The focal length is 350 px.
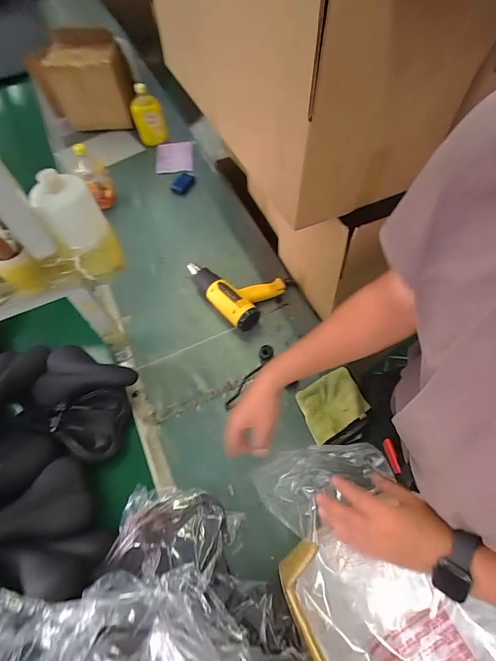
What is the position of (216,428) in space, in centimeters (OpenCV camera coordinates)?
(-7.3, 22.9, 80.8)

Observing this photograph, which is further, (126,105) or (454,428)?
(126,105)

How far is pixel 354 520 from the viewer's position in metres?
0.484

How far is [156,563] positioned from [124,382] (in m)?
0.365

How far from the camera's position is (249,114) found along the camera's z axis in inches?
17.85

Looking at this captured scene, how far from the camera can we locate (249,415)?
582 millimetres

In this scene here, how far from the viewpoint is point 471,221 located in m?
0.262

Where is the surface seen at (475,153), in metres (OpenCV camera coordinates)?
(0.163, -0.126, 0.247)

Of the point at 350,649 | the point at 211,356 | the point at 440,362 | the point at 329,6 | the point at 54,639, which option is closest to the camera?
the point at 440,362

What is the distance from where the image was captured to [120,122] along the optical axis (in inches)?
63.72

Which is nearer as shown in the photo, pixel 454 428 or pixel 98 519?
pixel 454 428

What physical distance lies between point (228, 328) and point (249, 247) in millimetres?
270

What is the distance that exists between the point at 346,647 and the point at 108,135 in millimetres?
1986

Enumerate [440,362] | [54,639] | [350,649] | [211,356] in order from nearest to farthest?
[440,362] < [54,639] < [350,649] < [211,356]

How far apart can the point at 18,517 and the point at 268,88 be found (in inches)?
33.23

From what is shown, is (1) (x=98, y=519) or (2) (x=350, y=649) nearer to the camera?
(2) (x=350, y=649)

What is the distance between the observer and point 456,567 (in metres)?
0.417

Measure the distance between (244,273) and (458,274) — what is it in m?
0.806

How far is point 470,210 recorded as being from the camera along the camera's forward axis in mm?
261

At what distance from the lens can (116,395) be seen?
2.699ft

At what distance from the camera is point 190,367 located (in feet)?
3.021

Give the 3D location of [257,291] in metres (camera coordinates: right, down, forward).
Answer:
(0.026, -0.108, 0.966)

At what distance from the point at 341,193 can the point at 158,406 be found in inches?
24.51
